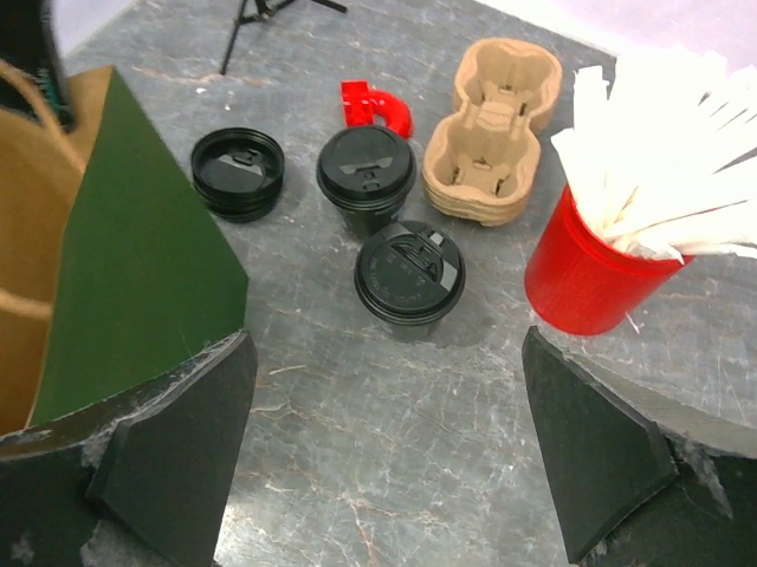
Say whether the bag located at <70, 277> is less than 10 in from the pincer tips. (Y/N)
Y

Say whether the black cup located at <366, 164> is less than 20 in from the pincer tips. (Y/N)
Y

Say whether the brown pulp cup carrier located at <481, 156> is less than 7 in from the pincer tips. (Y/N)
N

